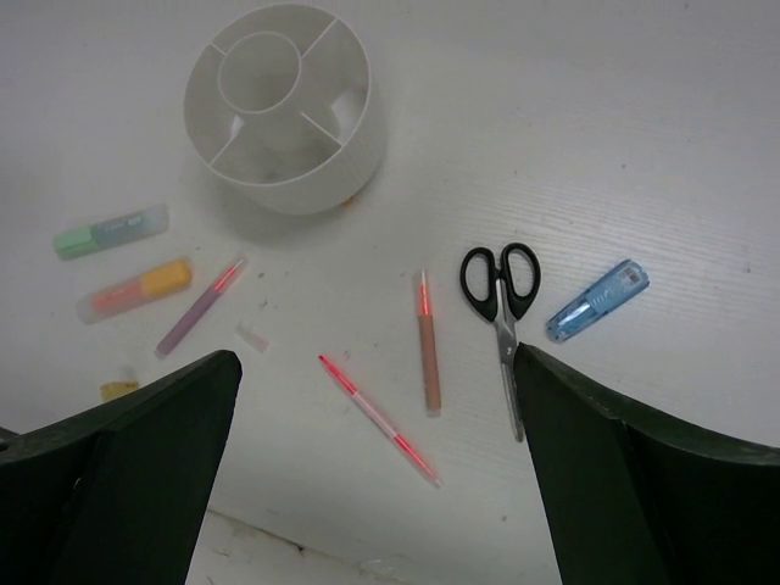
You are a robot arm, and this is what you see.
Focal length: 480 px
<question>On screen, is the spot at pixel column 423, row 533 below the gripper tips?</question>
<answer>yes</answer>
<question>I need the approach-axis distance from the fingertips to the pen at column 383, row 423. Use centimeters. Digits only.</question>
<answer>9.0</answer>
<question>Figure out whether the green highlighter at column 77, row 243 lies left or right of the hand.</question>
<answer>left</answer>
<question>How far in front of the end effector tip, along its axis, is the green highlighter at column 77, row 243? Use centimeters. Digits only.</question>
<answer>25.1</answer>
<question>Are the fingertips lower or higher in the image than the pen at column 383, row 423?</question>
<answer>higher</answer>
